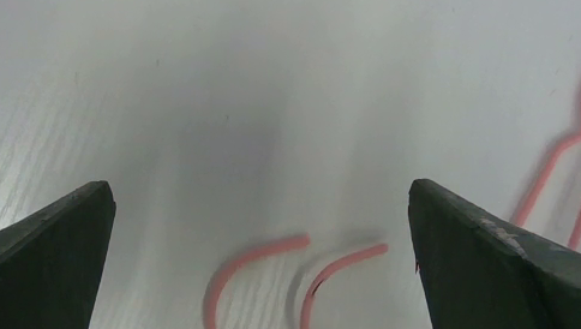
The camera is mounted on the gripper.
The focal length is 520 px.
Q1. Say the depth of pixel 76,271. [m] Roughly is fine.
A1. 0.12 meters

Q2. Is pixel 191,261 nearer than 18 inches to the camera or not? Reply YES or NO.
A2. YES

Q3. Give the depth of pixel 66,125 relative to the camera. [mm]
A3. 196 millimeters

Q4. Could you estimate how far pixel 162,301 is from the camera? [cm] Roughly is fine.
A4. 21 centimeters

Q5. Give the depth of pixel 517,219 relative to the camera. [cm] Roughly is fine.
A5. 26 centimeters

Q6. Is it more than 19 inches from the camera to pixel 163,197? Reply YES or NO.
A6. NO

